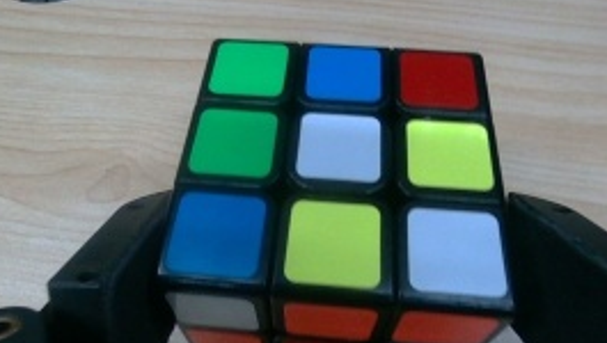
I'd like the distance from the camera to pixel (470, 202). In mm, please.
It's roughly 76 mm from the lens.
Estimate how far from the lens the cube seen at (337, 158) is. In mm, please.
Estimated at 81 mm.
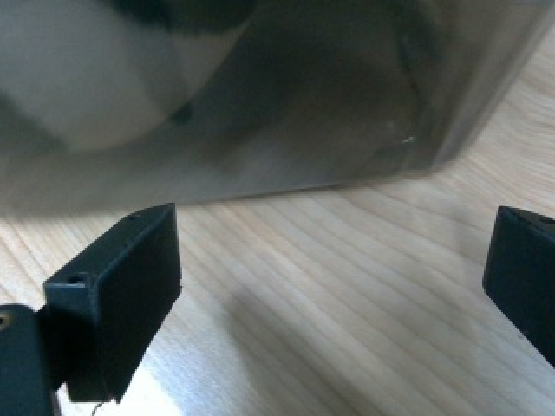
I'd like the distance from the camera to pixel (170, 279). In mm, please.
It's roughly 87 mm from the lens.
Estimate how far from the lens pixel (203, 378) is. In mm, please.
Estimated at 110 mm.
